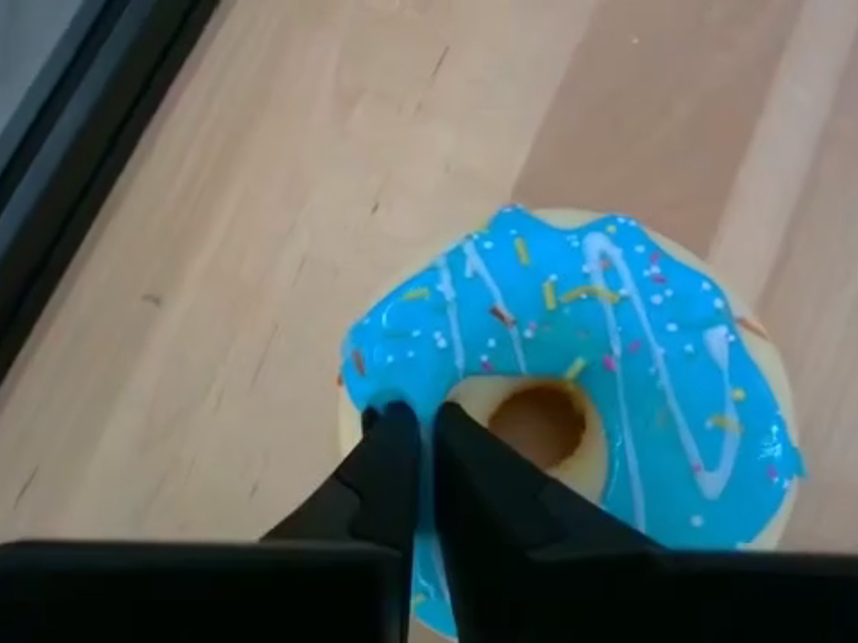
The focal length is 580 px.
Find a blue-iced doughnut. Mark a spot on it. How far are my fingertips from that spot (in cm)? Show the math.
Where the fingertips would meet: pixel (418, 428), depth ≈ 11.0 cm
Blue-iced doughnut: pixel (563, 297), depth ≈ 10.3 cm
Forward = object depth - fingertip depth = 10.3 - 11.0 = -0.7 cm
Right of the fingertips ≈ 2.5 cm
Down from the fingertips ≈ -2.4 cm
Total distance = √(forward² + right² + down²) = √((-0.7)² + 2.5² + (-2.4)²) = 3.5 cm
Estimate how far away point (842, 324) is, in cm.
12.3
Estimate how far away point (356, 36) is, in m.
0.155
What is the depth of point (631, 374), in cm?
9.9
